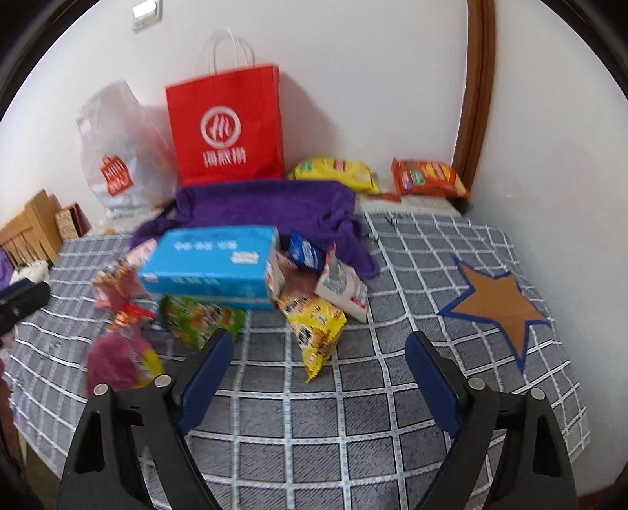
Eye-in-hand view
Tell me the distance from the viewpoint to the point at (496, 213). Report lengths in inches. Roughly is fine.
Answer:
About 18in.
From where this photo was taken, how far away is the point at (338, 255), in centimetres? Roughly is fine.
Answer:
About 30cm.
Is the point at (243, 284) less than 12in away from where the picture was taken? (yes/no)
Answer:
Yes.
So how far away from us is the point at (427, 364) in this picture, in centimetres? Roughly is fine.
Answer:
About 8cm.
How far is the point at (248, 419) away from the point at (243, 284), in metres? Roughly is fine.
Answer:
About 0.12m.
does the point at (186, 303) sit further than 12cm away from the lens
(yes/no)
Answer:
Yes.
